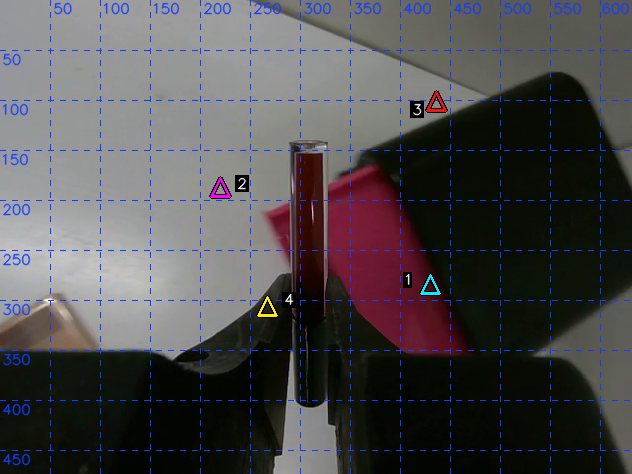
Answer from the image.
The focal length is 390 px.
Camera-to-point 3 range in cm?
49 cm.
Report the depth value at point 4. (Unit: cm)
11 cm.
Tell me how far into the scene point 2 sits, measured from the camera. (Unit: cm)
41 cm.
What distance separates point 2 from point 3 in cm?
29 cm.
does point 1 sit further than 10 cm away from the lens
Yes.
